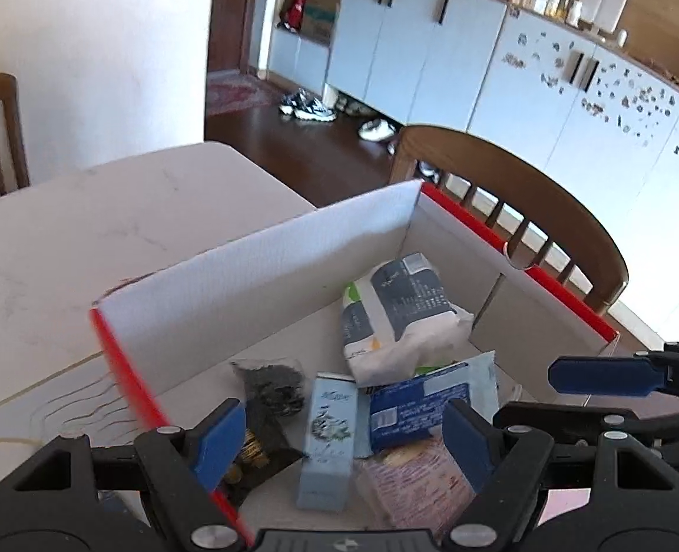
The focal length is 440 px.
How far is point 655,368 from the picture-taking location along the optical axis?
16.6 centimetres

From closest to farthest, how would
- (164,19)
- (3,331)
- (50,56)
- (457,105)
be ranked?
(3,331) → (50,56) → (164,19) → (457,105)

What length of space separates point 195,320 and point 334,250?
4.78 inches

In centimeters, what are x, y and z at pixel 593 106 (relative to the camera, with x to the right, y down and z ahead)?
(99.2, -68.2, 144.1)

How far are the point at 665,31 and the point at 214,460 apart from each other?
214.2 cm

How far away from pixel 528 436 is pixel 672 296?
1.898 metres

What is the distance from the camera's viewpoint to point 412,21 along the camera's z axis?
1.897 meters

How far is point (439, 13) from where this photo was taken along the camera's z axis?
1773 millimetres

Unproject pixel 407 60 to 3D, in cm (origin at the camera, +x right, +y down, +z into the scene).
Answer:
(33.5, -109.1, 202.3)

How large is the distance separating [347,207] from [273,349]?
0.124 m

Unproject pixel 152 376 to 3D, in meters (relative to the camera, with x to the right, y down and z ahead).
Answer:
(-0.127, 0.066, 0.274)

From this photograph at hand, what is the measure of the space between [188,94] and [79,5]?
453mm

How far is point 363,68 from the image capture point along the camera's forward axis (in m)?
2.253

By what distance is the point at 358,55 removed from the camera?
2.242 m

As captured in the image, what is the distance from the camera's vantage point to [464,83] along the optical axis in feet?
6.046

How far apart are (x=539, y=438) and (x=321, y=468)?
0.182 metres

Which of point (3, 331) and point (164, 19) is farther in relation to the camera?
point (164, 19)

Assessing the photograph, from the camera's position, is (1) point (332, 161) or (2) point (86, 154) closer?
(2) point (86, 154)

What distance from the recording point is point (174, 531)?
5.8cm

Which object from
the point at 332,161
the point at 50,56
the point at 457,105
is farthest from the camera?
the point at 332,161

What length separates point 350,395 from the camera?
0.287 metres

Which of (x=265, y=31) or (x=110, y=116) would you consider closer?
(x=110, y=116)

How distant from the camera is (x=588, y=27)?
4.931ft
